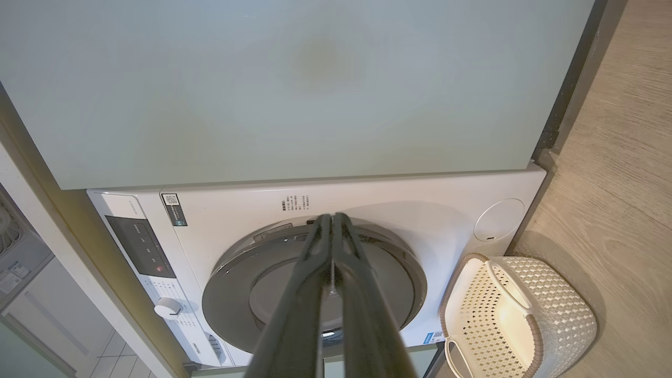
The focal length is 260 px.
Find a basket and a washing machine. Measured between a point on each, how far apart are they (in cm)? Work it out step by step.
Basket: pixel (518, 324), depth ≈ 55.4 cm
Washing machine: pixel (211, 238), depth ≈ 42.9 cm
Gap across the image ≈ 66.0 cm
Depth gap = 55.4 − 42.9 = 12.5 cm
Distance = √(gap across the image² + depth gap²) = √(66.0² + 12.5²) = 67.2 cm
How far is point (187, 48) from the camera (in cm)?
28.5
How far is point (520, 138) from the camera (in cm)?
40.4
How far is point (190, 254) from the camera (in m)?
0.444
